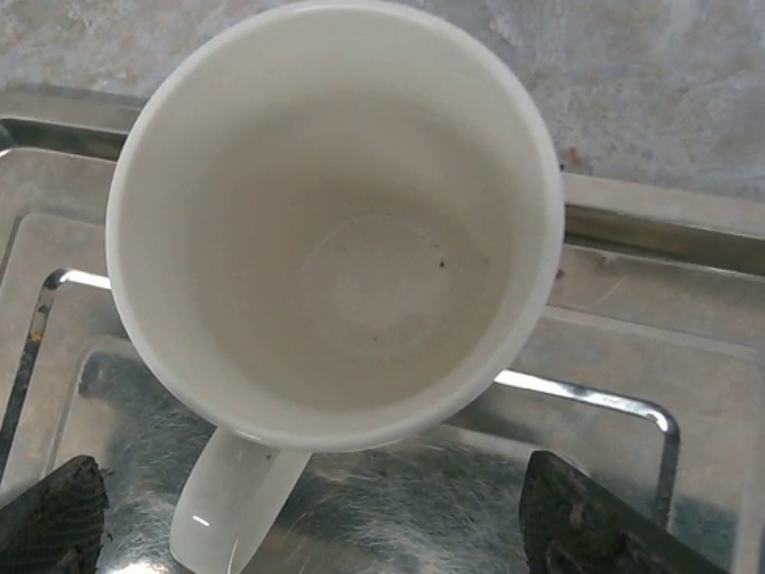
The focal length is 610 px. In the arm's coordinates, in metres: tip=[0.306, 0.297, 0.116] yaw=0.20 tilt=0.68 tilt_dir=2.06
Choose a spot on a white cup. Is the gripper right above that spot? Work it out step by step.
White cup: pixel (337, 212)
Where the gripper would land: (386, 435)
Gap right in the image ≈ -0.012 m
Gap up in the image ≈ 0.071 m
Image right, in the arm's axes = (cos(yaw), sin(yaw)) = (cos(0.20), sin(0.20)) = (0.980, 0.199)
Image up, in the arm's axes = (-sin(yaw), cos(yaw)) = (-0.199, 0.980)
Move = gap right × image right + gap up × image up = -0.012 × (0.980, 0.199) + 0.071 × (-0.199, 0.980) = (-0.026, 0.067) m
Target = tip + move = (0.306, 0.297) + (-0.026, 0.067) = (0.280, 0.364) m
Distance to move = √((-0.026)² + 0.067²) = 0.072 m
Lined up (within 0.02 m)? 0.072 ≥ 0.02, so no
